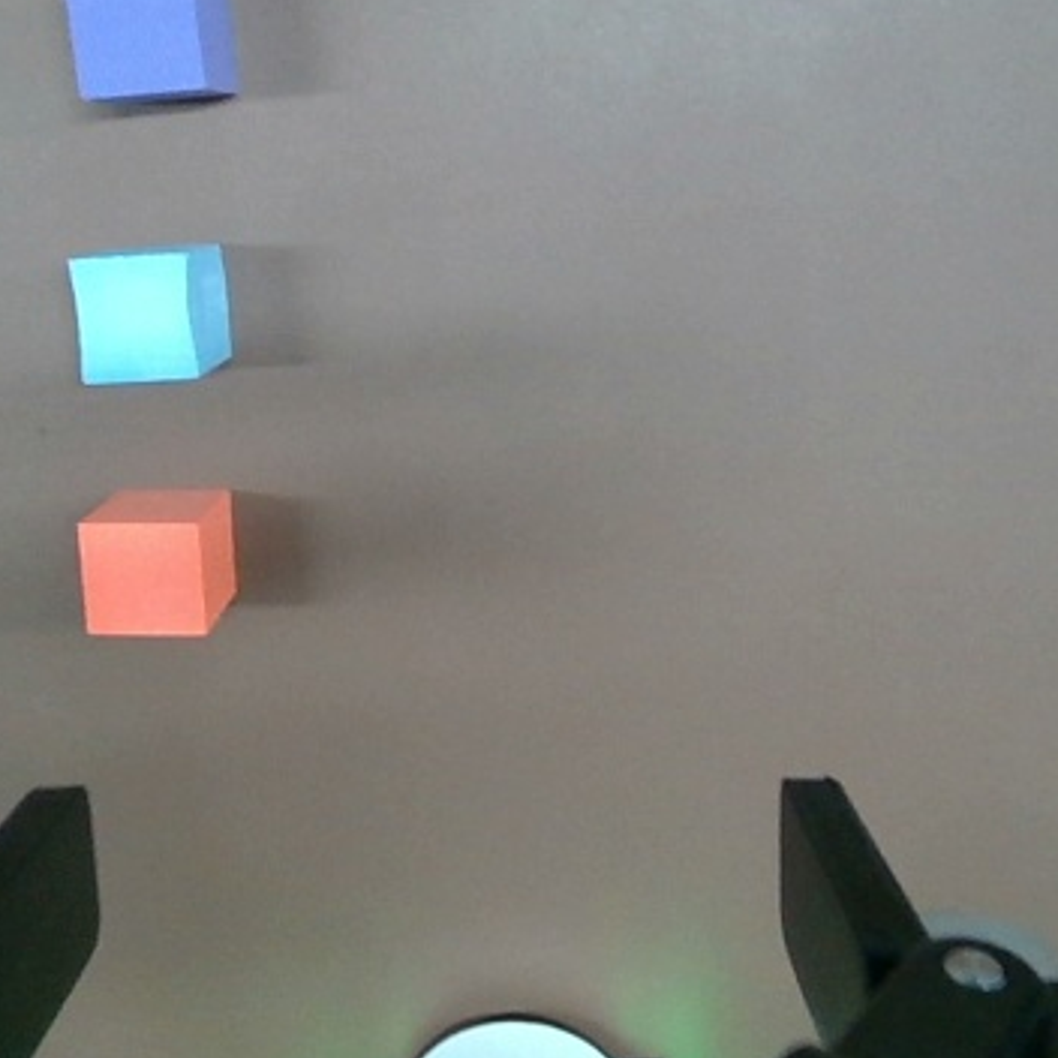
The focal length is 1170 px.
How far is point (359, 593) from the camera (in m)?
0.647
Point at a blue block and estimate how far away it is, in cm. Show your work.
Location: (148, 317)
Endpoints: (76, 323), (229, 311)
Size in pixels = √((229 - 76)² + (323 - 311)²) = 153 px
Real size ≈ 7.6 cm
Depth = focal length · real size / size in pixels = 1170 · 7.6 / 153 = 58.1 cm
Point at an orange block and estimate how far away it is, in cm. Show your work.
Location: (157, 563)
Endpoints: (79, 562), (238, 562)
Size in pixels = 238 - 79 = 159 px
Real size ≈ 8.2 cm
Depth = focal length · real size / size in pixels = 1170 · 8.2 / 159 = 60.3 cm
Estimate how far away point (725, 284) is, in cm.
60.5
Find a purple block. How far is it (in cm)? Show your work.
Location: (148, 31)
Endpoints: (70, 38), (232, 22)
Size in pixels = √((232 - 70)² + (38 - 22)²) = 163 px
Real size ≈ 7.7 cm
Depth = focal length · real size / size in pixels = 1170 · 7.7 / 163 = 55.3 cm
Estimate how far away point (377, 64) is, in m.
0.587
